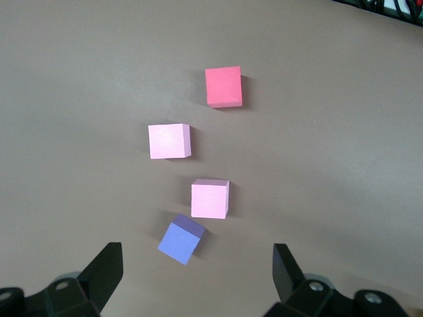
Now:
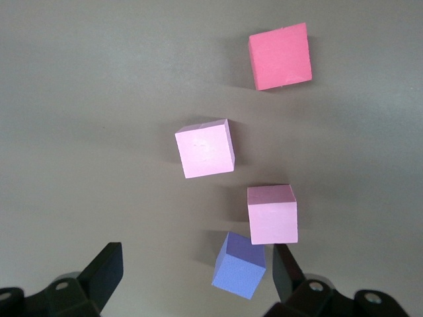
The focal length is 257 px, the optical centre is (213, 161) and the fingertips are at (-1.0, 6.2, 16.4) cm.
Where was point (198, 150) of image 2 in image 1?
[162, 139]
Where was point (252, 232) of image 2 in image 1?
[192, 207]
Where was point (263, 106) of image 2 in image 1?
[215, 119]
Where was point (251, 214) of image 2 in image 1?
[193, 192]
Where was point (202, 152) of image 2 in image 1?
[165, 141]
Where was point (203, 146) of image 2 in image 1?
[166, 137]
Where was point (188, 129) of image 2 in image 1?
[157, 124]
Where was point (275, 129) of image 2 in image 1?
[221, 137]
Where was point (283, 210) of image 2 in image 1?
[217, 191]
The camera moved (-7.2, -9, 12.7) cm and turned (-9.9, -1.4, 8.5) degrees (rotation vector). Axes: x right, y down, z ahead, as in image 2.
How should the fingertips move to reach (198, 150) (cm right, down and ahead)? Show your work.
Same point in image 1: (162, 139)
Lens distortion: small
Corrected for the turn = (162, 139) rotated by (9.9, 1.4, -8.5) degrees = (161, 101)
Shift in y = 101 − 150 = -49 px
Pixels from centre = 101 − 161 = -60 px
Depth = (focal length × move down − pixels from centre × move ahead) ÷ shift = (257 × (-9) − (-60) × 12.7) ÷ (-49) = (-2313 − (-762)) ÷ (-49) = -1551 ÷ (-49) = 31.7 cm
Right of the camera = (x − centre x) × depth ÷ focal length = (198 − 213) × 31.7 ÷ 257 = -1.9 cm
Down from the camera = (y − centre y) × depth ÷ focal length = (150 − 161) × 31.7 ÷ 257 = -1.4 cm
From the fingertips = (right, down, depth) − fingertips = (-1.9, -1.4, 31.7) − (-1.0, 6.2, 16.4) = (-0.9, -7.6, 15.3) cm
Would the fingertips close on that exact spot? no
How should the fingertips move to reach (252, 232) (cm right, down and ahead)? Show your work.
Same point in image 1: (192, 207)
Lens distortion: small
Corrected for the turn = (192, 207) rotated by (9.9, 1.4, -8.5) degrees = (202, 164)
Shift in y = 164 − 232 = -68 px
Pixels from centre = 164 − 161 = 3 px
Depth = (focal length × move down − pixels from centre × move ahead) ÷ shift = (257 × (-9) − 3 × 12.7) ÷ (-68) = (-2313 − 38.1) ÷ (-68) = -2351.1 ÷ (-68) = 34.6 cm
Right of the camera ≈ 5.2 cm
Down from the camera ≈ 9.7 cm
From the fingertips = (right, down, depth) − fingertips = (5.2, 9.7, 34.6) − (-1.0, 6.2, 16.4) = (6.2, 3.5, 18.2) cm
Would the fingertips close on that exact spot? no
